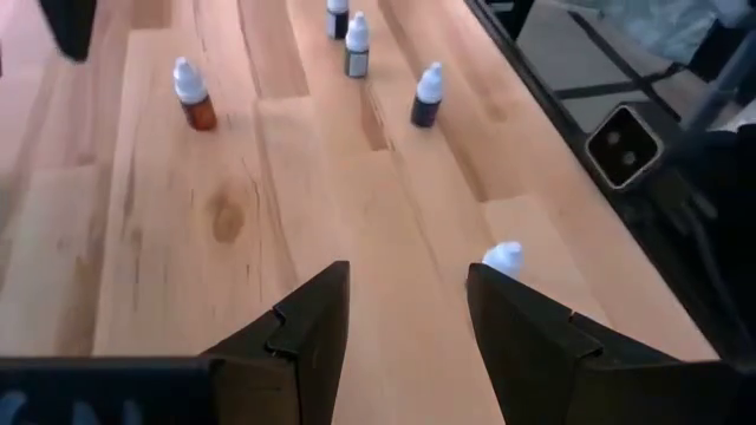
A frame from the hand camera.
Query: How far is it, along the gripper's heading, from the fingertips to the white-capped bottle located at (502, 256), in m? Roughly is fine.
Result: 0.07 m
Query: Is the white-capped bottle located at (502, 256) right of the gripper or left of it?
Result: Right
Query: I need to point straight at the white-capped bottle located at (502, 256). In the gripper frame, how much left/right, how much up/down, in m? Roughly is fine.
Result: Right by 0.05 m and down by 0.03 m
